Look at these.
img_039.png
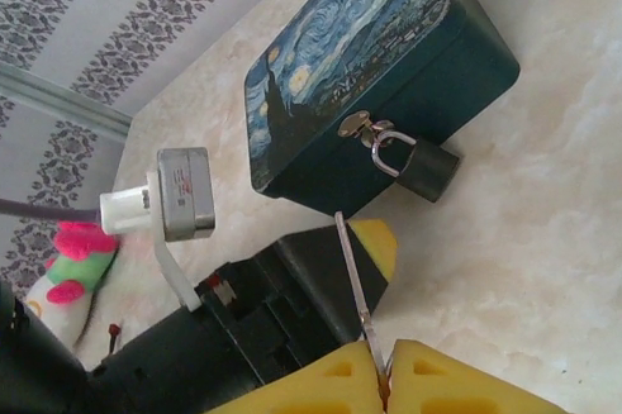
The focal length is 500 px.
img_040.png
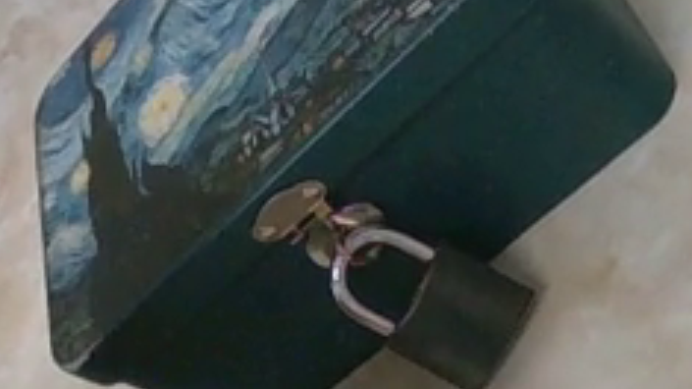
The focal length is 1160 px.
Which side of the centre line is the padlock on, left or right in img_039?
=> right
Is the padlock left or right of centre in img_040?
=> right
